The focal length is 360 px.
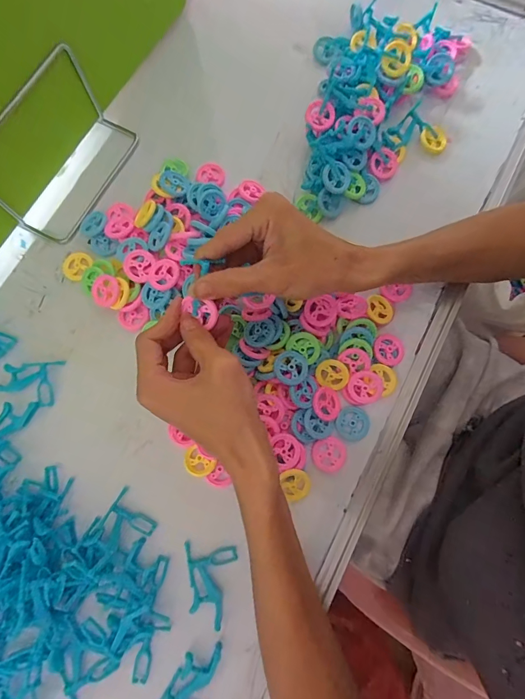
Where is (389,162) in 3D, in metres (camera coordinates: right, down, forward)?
(0.133, -0.196, 0.376)

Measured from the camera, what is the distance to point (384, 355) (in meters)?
0.330

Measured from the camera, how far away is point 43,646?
0.264m

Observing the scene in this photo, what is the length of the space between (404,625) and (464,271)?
0.454m

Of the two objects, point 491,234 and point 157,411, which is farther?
point 491,234

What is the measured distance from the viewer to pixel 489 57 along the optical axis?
0.419 meters

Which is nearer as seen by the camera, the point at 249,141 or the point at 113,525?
the point at 113,525

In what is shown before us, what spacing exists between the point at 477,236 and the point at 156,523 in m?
0.357

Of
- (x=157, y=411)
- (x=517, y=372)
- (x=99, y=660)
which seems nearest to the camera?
(x=157, y=411)

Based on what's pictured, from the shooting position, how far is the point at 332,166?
344 mm

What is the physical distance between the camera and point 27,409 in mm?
318

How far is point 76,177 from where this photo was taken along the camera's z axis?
38.7cm

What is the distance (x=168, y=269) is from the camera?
0.328 meters

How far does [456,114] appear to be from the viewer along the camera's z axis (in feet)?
1.329

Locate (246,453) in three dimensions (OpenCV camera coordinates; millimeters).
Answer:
(-10, 67, 229)

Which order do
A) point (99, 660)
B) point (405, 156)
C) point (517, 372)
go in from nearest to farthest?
point (99, 660) → point (405, 156) → point (517, 372)

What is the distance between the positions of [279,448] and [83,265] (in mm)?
259

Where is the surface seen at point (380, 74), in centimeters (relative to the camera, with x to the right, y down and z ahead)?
(12.0, -28.2, 36.8)

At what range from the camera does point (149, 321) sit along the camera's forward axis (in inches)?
13.12

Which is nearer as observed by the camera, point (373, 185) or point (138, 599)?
point (138, 599)

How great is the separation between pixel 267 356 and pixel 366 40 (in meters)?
0.376

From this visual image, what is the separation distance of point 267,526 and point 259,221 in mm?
203
